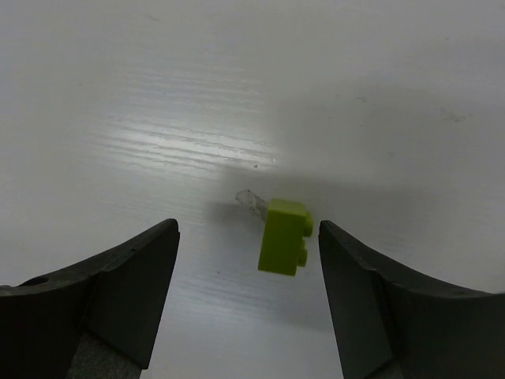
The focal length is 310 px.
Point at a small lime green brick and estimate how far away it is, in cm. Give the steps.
Pixel: (288, 223)
Opposite edges: (264, 233), (304, 240)
Size in pixels = √((304 - 264)² + (240 - 233)²) = 41 px
Physical size ≈ 2.0 cm
Distance from the camera = focal length · physical size / size in pixels = 310 · 2.0 / 41 = 15.1 cm
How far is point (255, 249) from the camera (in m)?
0.185
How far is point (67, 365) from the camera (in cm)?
6.9
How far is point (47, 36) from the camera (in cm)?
18.0
